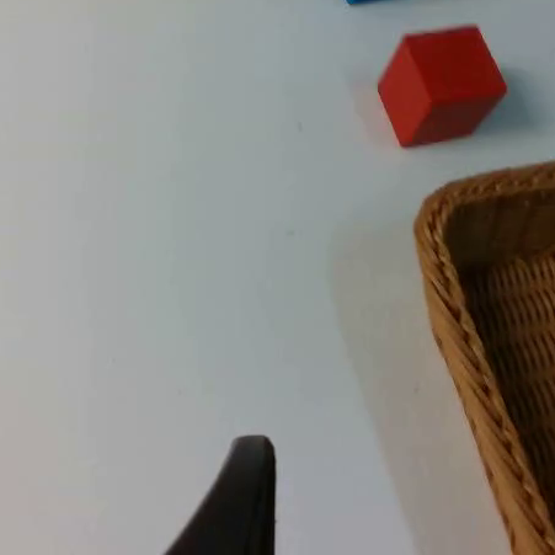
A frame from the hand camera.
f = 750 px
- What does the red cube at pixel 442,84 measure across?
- 2.8 inches.
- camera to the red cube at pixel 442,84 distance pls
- 17.3 inches.
